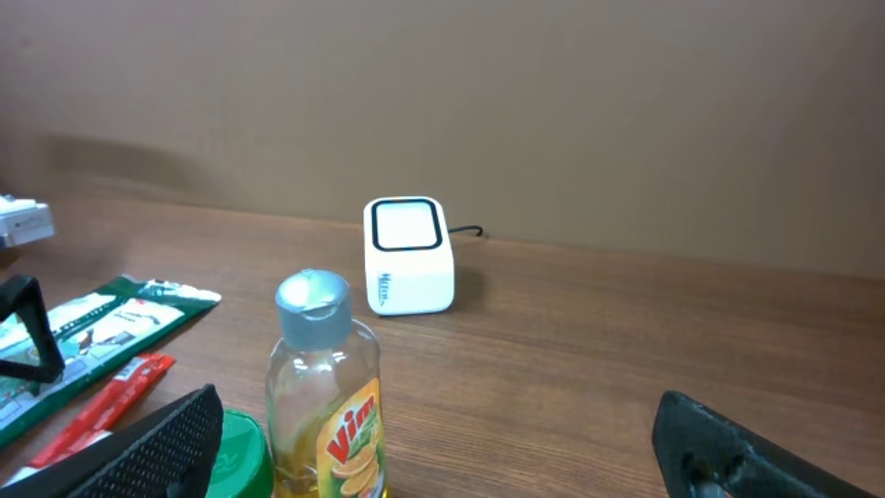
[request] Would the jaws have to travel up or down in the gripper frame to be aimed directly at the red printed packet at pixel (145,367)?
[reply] down
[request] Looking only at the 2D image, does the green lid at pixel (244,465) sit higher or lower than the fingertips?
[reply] Lower.
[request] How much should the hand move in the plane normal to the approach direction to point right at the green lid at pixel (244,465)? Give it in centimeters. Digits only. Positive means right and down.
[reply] (-9.0, 10.6)
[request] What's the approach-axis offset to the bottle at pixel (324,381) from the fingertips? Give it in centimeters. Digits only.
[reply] 8.4
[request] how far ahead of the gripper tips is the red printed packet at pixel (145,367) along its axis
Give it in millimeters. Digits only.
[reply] 226
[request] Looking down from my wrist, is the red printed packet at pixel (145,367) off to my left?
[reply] Yes.
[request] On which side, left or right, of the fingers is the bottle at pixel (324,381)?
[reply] left
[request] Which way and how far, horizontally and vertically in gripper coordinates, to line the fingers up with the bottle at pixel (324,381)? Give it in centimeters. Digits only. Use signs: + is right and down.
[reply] (-5.1, 6.5)
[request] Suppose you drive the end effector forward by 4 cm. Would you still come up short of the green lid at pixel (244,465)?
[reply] Yes.
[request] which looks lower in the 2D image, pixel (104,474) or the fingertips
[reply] Pixel (104,474).
